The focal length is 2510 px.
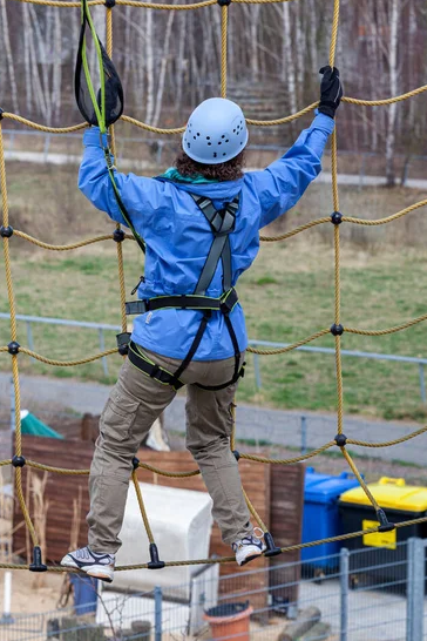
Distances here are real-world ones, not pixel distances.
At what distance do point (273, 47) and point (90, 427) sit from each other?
2192 cm

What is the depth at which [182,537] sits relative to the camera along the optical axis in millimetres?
16886

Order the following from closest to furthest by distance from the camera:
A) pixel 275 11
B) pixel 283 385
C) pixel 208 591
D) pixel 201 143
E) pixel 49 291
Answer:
pixel 201 143 → pixel 208 591 → pixel 283 385 → pixel 49 291 → pixel 275 11

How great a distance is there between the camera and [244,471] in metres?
18.3

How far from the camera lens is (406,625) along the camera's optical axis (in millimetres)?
15306

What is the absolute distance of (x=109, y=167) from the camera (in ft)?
23.0

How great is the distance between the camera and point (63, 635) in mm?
14839

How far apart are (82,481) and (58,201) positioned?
20.3m

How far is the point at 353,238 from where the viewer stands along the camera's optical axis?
3740 centimetres

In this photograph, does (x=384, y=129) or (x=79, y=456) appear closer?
(x=79, y=456)

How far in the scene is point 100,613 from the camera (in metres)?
16.7

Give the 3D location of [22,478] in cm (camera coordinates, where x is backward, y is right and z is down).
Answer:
(-1929, -147, 121)

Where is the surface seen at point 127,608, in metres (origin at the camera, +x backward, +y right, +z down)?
(-16.86, -0.58, 1.94)

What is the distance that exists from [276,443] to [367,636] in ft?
24.2

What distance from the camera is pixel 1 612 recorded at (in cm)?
1715

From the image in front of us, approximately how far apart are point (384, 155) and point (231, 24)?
12.0 feet

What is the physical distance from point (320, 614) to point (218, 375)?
32.4 ft

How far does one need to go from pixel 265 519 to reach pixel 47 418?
21.9 feet

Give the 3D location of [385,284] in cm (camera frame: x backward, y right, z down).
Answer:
(-3432, 235, -49)

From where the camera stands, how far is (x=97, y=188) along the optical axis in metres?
6.99

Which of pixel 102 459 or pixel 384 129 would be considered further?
pixel 384 129

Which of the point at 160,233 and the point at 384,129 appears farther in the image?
the point at 384,129

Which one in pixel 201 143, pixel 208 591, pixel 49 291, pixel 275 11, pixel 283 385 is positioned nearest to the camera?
pixel 201 143
